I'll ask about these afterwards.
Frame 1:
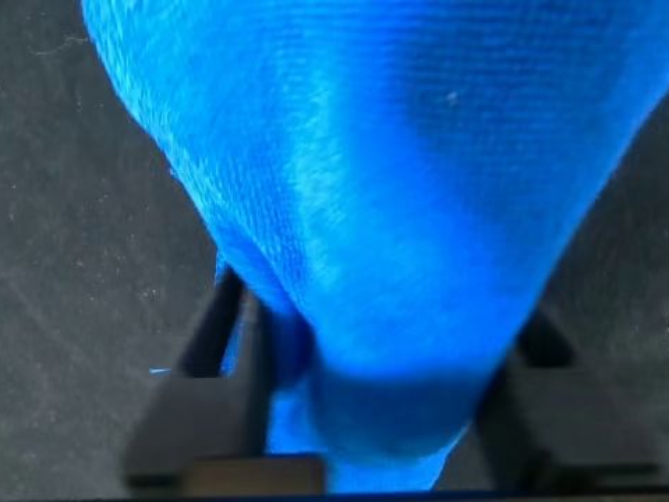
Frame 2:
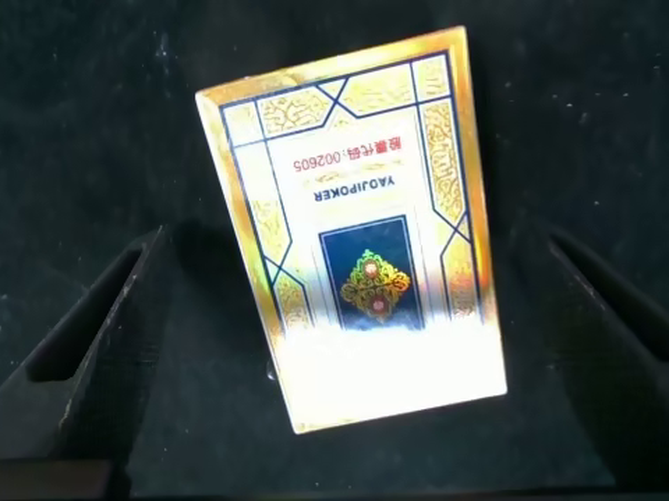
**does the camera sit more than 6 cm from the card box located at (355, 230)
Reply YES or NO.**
YES

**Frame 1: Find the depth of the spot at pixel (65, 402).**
17.4 cm

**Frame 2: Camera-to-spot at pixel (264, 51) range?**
10.9 cm

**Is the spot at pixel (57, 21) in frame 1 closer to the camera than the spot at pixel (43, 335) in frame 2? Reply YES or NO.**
YES

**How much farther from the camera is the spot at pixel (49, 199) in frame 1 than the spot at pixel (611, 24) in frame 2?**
2.3 cm

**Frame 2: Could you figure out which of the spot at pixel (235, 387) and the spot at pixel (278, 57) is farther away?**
the spot at pixel (235, 387)

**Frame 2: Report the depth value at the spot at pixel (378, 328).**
12.2 cm

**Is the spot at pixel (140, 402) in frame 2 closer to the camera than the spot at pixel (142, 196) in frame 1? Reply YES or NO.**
YES

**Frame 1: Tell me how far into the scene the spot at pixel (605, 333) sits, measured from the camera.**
15.1 cm

